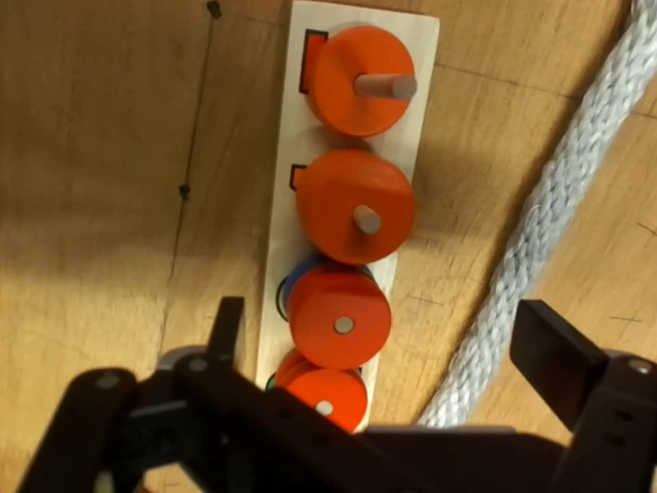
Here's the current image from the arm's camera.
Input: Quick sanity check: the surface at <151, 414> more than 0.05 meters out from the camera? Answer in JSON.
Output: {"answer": true}
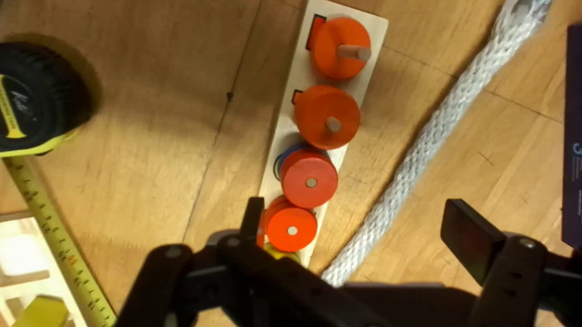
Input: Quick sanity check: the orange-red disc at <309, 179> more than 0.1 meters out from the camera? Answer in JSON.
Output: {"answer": true}
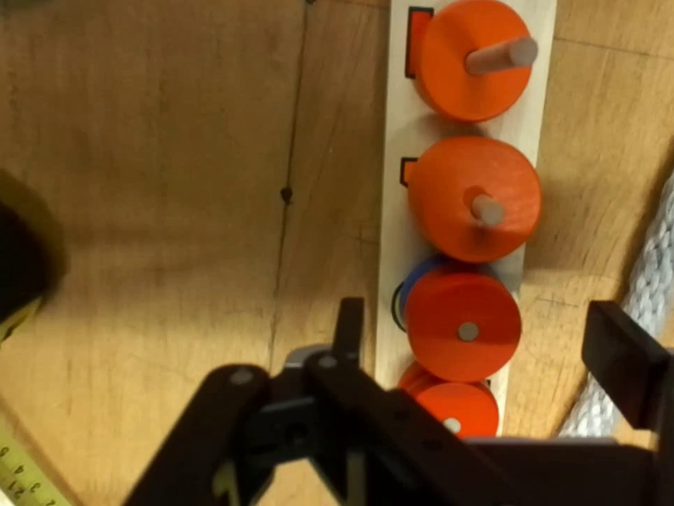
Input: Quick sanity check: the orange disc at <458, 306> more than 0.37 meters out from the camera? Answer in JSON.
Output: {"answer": false}
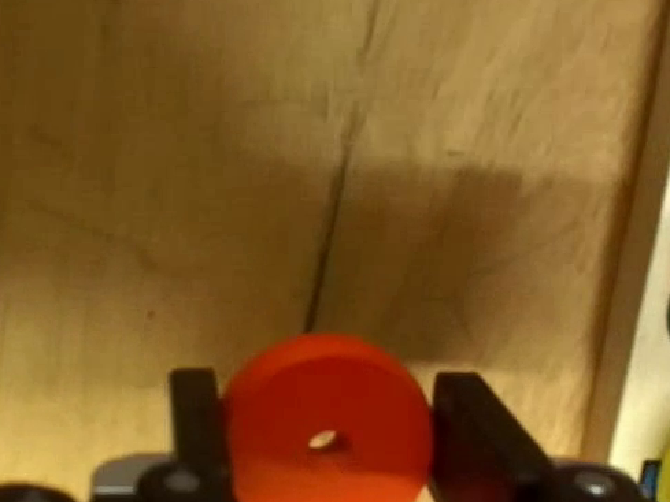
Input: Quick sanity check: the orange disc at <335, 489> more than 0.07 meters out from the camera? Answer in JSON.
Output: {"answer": true}
